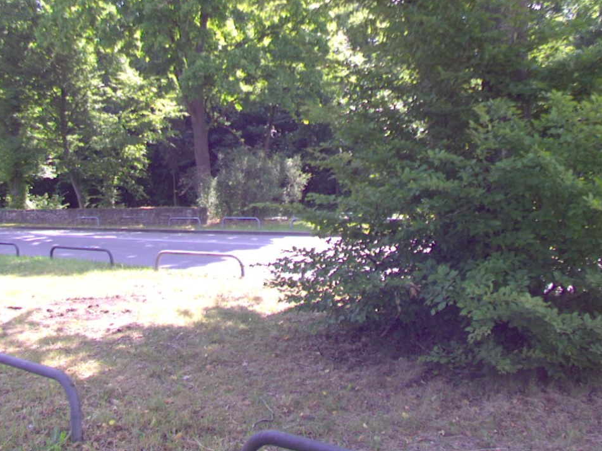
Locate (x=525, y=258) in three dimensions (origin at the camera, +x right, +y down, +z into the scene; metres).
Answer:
(1.37, 0.20, 4.12)

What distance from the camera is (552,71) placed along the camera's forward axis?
4.87 m

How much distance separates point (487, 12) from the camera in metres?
4.30

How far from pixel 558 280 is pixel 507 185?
64 centimetres

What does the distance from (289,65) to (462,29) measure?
22.2 m

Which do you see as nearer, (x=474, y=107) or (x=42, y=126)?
(x=474, y=107)

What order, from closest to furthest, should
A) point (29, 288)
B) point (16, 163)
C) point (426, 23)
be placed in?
point (426, 23), point (29, 288), point (16, 163)

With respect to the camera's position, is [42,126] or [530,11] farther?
[42,126]

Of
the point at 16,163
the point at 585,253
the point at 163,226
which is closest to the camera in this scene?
the point at 585,253

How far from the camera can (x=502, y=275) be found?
153 inches

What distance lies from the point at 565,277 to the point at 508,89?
1.41 metres

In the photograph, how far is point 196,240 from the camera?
18887 mm

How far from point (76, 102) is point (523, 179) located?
3085 centimetres

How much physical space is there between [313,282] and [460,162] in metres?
5.07

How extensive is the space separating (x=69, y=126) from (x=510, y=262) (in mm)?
31370

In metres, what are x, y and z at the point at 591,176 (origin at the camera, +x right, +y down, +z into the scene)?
(1.53, -0.26, 3.56)

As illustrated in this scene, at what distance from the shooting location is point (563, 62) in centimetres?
490

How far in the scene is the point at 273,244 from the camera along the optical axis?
653 inches

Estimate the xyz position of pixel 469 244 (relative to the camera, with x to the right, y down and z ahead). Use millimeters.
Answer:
(1154, 120, 4554)

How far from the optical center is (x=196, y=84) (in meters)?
23.3

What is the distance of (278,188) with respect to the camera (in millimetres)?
24397

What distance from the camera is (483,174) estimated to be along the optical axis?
4905 mm

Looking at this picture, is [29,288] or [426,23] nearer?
[426,23]
